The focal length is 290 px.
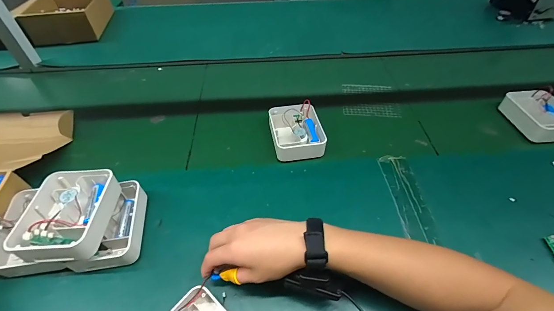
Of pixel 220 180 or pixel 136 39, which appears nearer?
pixel 220 180

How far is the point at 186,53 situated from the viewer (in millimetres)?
907

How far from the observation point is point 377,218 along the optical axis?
0.479 metres

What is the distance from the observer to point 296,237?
0.335m

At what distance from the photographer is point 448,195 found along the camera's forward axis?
48.8cm

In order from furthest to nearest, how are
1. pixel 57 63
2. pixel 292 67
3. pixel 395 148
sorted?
pixel 57 63
pixel 292 67
pixel 395 148

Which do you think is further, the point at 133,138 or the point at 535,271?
the point at 133,138

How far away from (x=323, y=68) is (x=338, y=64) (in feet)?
0.119

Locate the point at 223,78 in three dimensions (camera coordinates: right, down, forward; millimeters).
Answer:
(-136, -198, 730)

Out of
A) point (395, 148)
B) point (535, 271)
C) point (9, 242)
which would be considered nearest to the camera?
point (9, 242)

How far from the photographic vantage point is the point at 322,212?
49.0 cm

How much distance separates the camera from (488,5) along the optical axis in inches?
41.60

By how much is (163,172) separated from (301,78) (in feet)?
1.264

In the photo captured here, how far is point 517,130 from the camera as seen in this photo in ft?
2.020

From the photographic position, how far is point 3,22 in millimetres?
698

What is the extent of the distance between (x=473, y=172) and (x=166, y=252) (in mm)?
548

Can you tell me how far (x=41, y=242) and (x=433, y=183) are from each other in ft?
1.961

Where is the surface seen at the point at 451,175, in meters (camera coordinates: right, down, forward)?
(0.311, 0.036, 0.511)

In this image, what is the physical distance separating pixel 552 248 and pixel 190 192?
1.907 feet

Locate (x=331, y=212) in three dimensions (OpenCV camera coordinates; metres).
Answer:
(0.093, 0.098, 0.489)

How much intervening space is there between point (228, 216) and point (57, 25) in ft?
2.637

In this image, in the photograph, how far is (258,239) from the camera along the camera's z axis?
34.0 cm

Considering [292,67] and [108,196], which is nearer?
[108,196]
